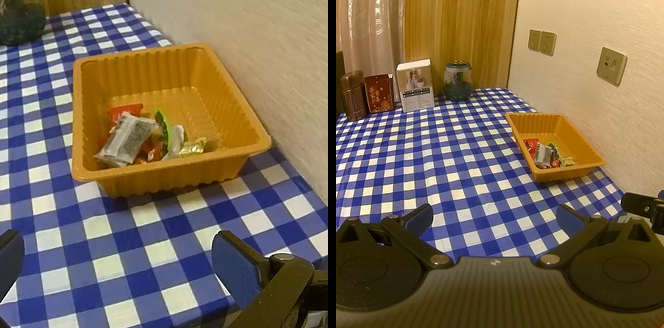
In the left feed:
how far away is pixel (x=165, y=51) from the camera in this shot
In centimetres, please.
59.1 cm
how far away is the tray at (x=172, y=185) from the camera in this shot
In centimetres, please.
44.6 cm
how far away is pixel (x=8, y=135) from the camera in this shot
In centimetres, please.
55.4 cm
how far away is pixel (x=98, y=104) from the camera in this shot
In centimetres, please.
58.6 cm
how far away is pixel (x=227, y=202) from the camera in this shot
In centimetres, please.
44.2 cm
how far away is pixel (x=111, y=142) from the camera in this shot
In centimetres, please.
45.9 cm
